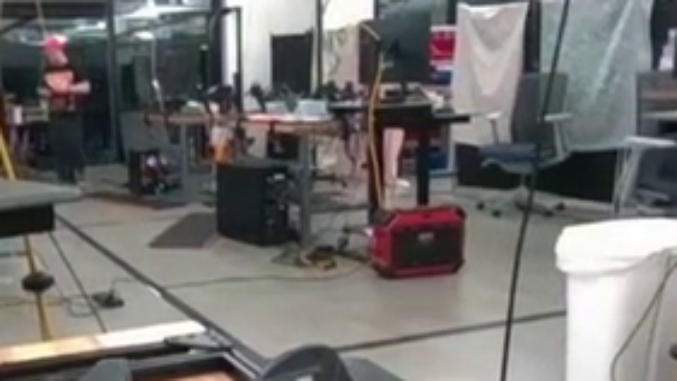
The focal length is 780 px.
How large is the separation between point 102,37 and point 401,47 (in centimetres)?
226.5

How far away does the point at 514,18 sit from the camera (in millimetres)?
5944

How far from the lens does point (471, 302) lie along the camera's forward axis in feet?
13.094

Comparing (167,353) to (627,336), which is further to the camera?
(627,336)

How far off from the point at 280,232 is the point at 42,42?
7.351 feet

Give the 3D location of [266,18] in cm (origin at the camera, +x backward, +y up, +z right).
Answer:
(-602.0, 129.2, -56.8)

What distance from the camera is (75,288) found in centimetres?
385.9

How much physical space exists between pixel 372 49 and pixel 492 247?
4.725 feet

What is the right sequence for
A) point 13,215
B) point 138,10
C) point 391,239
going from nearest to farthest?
point 13,215, point 391,239, point 138,10

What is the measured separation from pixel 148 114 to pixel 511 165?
2.668 meters

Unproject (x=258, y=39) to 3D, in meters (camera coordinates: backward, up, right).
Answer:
(-6.026, 1.135, -0.623)

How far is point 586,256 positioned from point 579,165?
3509 mm

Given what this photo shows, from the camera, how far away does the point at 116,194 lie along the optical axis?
584.8cm

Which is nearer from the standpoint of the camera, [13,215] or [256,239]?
[13,215]

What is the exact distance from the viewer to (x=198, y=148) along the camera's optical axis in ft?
19.855

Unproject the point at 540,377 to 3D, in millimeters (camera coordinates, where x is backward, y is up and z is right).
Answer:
(-3087, -702, 732)

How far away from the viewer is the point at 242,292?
13.175 feet

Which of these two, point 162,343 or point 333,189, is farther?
point 333,189

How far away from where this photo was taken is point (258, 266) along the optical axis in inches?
181.01

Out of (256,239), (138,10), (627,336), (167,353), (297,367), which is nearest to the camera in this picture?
(297,367)

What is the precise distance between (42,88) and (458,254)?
10.299 feet

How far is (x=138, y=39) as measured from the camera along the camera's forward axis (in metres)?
5.801

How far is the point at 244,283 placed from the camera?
422.9cm
